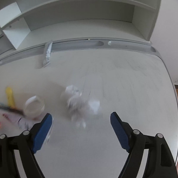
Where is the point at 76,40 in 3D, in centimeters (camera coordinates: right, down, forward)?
(-3.3, -13.9, 22.9)

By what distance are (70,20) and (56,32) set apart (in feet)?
0.326

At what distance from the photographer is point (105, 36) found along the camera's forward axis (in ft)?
0.761

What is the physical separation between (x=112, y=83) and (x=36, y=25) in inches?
16.66

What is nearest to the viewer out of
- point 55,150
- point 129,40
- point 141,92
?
point 55,150

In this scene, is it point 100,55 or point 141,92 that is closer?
point 141,92

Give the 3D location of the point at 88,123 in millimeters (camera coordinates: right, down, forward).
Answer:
(0, 54, 139)

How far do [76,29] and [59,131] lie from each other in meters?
0.301

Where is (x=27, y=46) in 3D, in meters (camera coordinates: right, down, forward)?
(-0.217, -0.158, 0.247)

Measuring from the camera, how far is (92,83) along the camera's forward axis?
16.8cm

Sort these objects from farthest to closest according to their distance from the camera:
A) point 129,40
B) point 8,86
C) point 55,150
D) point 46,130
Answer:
1. point 129,40
2. point 8,86
3. point 55,150
4. point 46,130

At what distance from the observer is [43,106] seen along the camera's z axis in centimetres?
15.1

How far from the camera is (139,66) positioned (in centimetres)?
18.0

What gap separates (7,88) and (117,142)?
273 mm

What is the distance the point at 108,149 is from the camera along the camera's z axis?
4.65 inches

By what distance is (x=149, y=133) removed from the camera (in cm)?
12.1

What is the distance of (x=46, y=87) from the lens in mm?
169

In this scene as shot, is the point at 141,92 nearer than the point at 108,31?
Yes

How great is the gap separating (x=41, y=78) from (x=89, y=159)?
186mm

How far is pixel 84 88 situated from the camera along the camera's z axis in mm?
165

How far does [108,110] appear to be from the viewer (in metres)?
0.145

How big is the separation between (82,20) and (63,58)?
0.765 feet

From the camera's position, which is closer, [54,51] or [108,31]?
[54,51]
